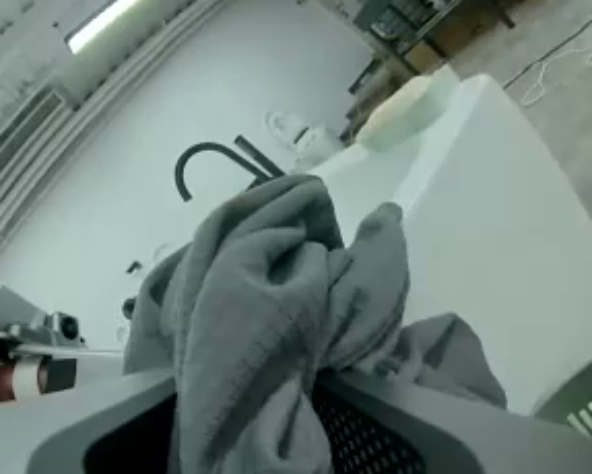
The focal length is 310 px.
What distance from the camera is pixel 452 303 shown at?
229mm

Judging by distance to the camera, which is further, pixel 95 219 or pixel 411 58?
pixel 95 219

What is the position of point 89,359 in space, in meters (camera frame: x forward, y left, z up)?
(0.130, 0.100, -0.062)

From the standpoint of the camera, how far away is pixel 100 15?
187.5cm

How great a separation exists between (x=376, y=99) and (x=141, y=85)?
2749 millimetres

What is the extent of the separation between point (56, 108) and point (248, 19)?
271.9 centimetres

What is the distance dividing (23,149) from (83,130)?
740 mm

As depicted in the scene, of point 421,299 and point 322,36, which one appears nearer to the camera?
point 421,299

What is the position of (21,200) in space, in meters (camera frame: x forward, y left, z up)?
(2.559, 2.870, 0.345)

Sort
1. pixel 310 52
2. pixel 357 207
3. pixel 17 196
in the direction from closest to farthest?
1. pixel 357 207
2. pixel 17 196
3. pixel 310 52

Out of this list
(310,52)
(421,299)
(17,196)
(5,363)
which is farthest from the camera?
(310,52)

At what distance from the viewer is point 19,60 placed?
1.789 metres

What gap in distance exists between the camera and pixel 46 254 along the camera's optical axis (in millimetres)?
2871

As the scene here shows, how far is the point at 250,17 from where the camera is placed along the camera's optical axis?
362.9 centimetres

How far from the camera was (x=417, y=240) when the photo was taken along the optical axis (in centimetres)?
22.0

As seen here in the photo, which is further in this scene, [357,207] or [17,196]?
[17,196]

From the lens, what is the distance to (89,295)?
9.898ft

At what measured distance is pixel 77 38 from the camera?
1837 mm

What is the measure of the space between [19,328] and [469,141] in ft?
1.133

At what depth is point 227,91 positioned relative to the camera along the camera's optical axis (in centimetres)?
352.4

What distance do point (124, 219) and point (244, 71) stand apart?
2.340 m

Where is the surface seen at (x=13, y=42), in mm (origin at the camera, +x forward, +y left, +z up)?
(1474, 2015, 1397)

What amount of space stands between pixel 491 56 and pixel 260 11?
3328mm
